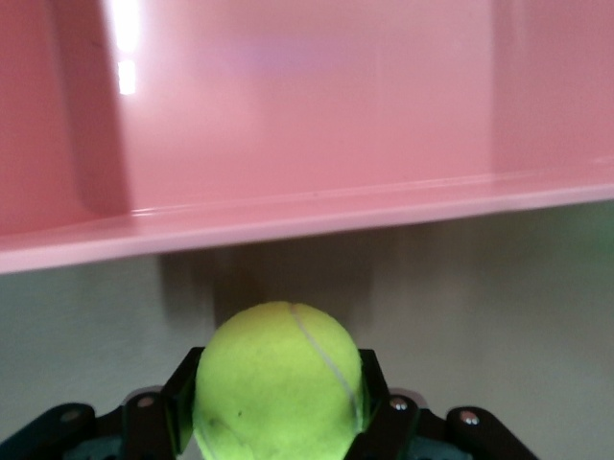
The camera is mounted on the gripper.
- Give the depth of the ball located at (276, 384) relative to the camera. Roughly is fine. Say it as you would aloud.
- twelve centimetres
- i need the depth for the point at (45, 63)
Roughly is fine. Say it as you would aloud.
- fifteen centimetres
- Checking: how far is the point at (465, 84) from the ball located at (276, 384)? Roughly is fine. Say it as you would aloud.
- seventeen centimetres
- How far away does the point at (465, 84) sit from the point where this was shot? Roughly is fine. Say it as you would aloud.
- nineteen centimetres
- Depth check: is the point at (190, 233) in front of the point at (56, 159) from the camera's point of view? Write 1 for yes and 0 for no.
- 1
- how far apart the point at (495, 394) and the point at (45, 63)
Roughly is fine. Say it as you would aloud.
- twenty-seven centimetres
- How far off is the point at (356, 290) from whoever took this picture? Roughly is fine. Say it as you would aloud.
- nineteen centimetres
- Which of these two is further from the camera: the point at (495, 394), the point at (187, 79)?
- the point at (495, 394)
